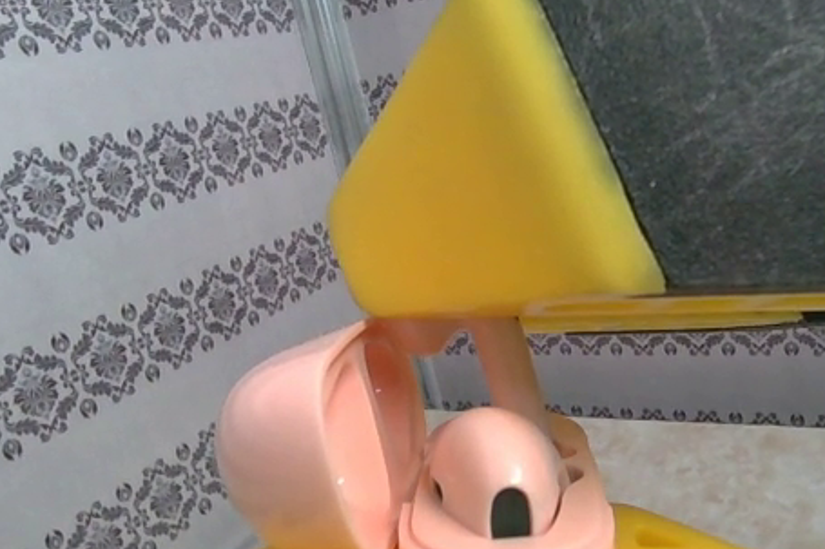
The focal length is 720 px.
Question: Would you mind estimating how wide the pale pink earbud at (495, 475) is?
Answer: 1.3 centimetres.

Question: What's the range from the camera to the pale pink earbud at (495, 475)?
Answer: 6.4 centimetres.

